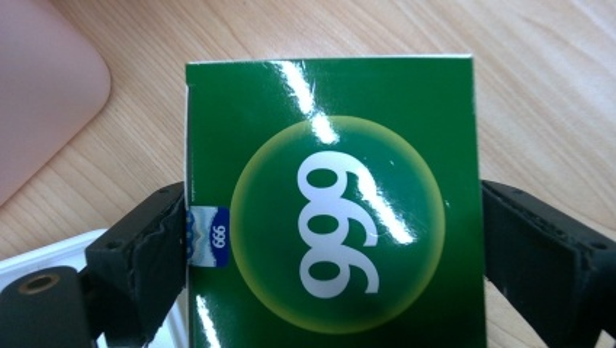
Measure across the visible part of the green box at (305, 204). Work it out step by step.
Actual size: about 7.2 cm
Edges: (189, 207), (480, 200)
Apparent size = sqrt((480 - 189)^2 + (207 - 200)^2) = 291 px
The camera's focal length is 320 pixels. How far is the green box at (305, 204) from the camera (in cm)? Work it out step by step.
Depth = focal length * actual size / apparent size = 320 * 7.2 / 291 = 7.9 cm
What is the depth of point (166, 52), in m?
0.158
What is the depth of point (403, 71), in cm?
7.7
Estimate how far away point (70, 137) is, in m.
0.151
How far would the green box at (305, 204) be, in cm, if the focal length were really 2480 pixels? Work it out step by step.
Depth = focal length * actual size / apparent size = 2480 * 7.2 / 291 = 61.4 cm
